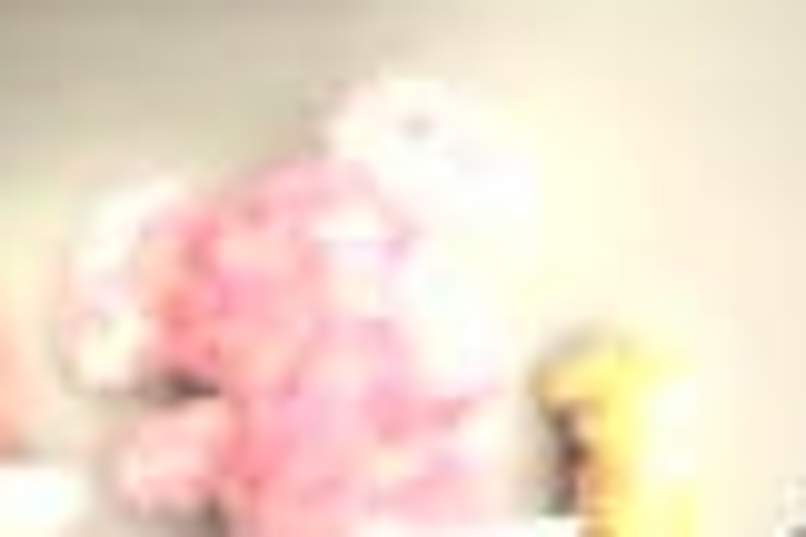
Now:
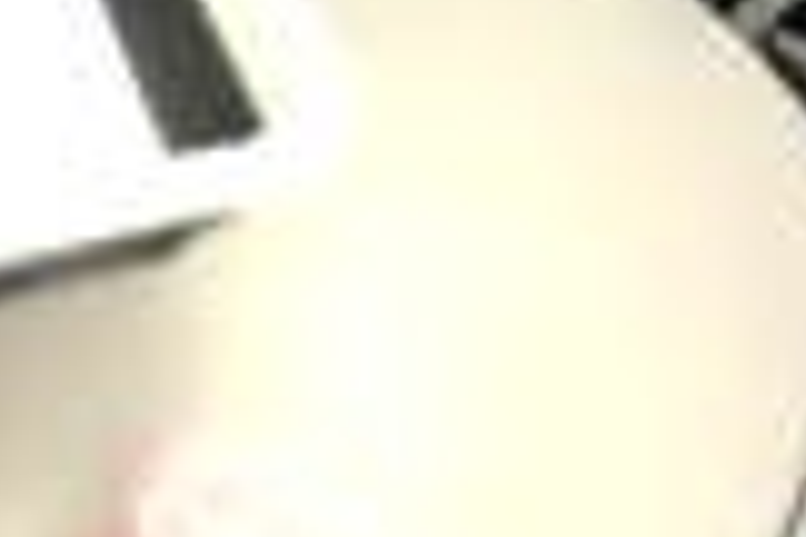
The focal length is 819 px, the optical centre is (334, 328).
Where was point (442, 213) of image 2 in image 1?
[635, 8]
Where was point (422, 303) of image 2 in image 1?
[605, 68]
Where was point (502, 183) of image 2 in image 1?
[692, 6]
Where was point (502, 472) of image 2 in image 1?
[654, 231]
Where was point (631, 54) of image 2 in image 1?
out of view
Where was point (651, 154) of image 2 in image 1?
out of view
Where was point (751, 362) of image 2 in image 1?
out of view
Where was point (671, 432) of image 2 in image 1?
out of view
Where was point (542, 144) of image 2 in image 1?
out of view
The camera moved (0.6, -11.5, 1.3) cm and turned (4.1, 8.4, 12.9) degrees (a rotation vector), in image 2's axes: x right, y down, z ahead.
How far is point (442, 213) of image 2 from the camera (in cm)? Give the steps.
Match in image 1: (635, 8)
Lens distortion: too large to triangulate
Depth by eye ~ 44.0 cm
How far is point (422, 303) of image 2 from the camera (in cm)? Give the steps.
Match in image 1: (605, 68)
Lens distortion: too large to triangulate
Depth by eye ~ 40.9 cm
